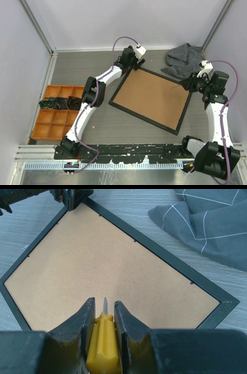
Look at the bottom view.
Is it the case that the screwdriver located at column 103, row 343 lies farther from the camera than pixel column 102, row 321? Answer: No
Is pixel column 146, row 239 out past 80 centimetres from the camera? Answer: No
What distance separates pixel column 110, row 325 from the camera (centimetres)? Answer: 11.2 centimetres from the camera.
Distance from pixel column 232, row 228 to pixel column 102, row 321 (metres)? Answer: Roughly 0.275 metres.
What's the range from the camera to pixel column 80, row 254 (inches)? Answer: About 15.3 inches from the camera.
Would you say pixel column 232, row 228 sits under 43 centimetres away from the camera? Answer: Yes
